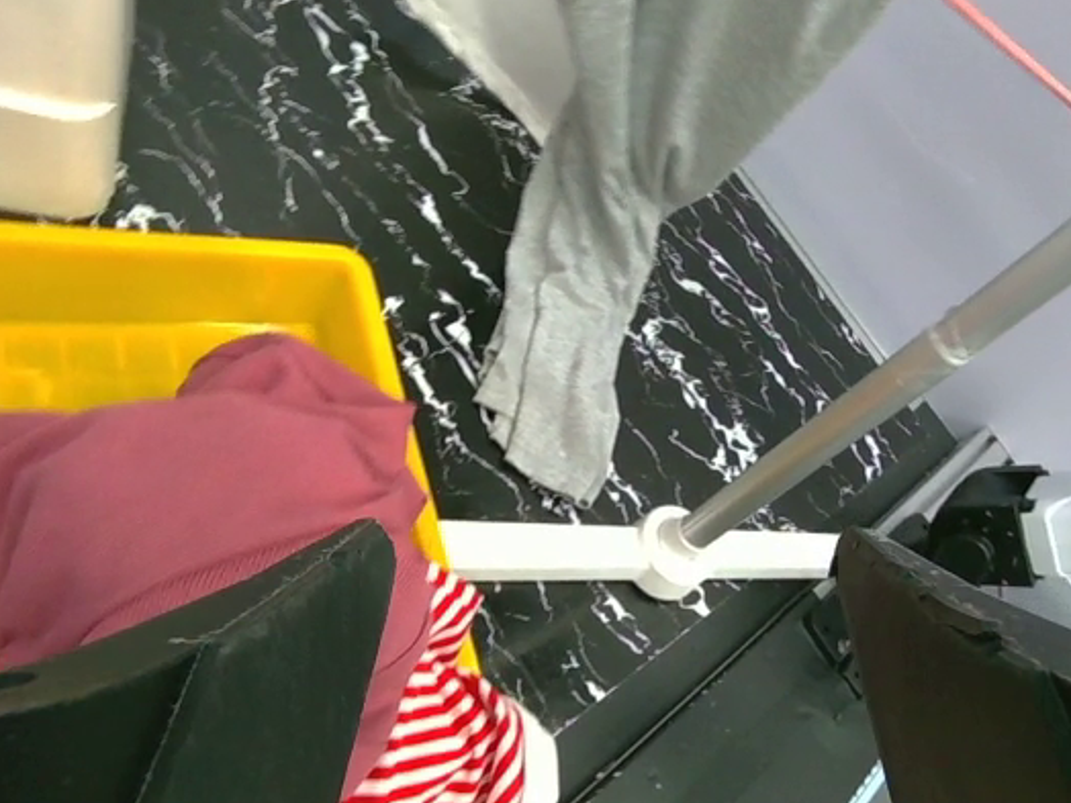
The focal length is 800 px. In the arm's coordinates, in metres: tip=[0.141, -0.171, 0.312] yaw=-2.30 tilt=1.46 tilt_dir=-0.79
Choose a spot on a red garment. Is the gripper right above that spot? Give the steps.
Red garment: at (119, 515)
Going straight down, the gripper lands at: (295, 780)
Offset right in the image ≈ -0.090 m
Offset up in the image ≈ 0.036 m
Image right, in the arm's axes = (cos(yaw), sin(yaw)) = (cos(-2.30), sin(-2.30)) = (-0.666, -0.746)
Image up, in the arm's axes = (-sin(yaw), cos(yaw)) = (0.746, -0.666)
Move = offset right × image right + offset up × image up = -0.090 × (-0.666, -0.746) + 0.036 × (0.746, -0.666) = (0.087, 0.043) m
Target = tip + move = (0.141, -0.171) + (0.087, 0.043) = (0.228, -0.128) m
Distance to move = √(0.087² + 0.043²) = 0.097 m
Lined up (within 0.02 m)? 0.097 ≥ 0.02, so no
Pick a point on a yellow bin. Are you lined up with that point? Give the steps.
Yellow bin: at (86, 317)
Going straight down, the gripper lands at: (295, 780)
Offset right in the image ≈ -0.155 m
Offset up in the image ≈ 0.211 m
Image right, in the arm's axes = (cos(yaw), sin(yaw)) = (cos(-2.30), sin(-2.30)) = (-0.666, -0.746)
Image up, in the arm's axes = (-sin(yaw), cos(yaw)) = (0.746, -0.666)
Move = offset right × image right + offset up × image up = -0.155 × (-0.666, -0.746) + 0.211 × (0.746, -0.666) = (0.261, -0.025) m
Target = tip + move = (0.141, -0.171) + (0.261, -0.025) = (0.402, -0.196) m
Distance to move = √(0.261² + (-0.025)²) = 0.262 m
Lined up (within 0.02 m)? 0.262 ≥ 0.02, so no
